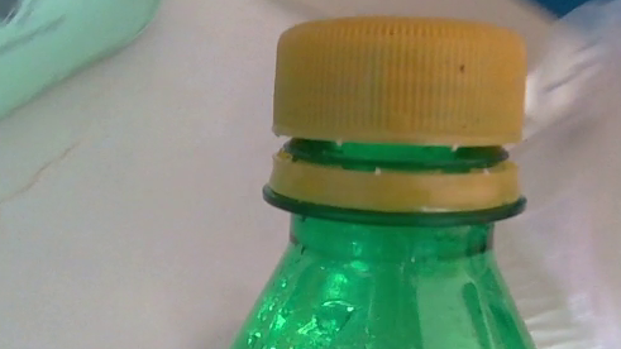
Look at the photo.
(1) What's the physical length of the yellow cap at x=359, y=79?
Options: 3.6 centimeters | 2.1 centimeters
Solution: 3.6 centimeters
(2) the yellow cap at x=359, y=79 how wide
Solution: 1.6 centimeters
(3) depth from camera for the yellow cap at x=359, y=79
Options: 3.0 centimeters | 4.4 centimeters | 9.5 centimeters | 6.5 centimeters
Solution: 6.5 centimeters
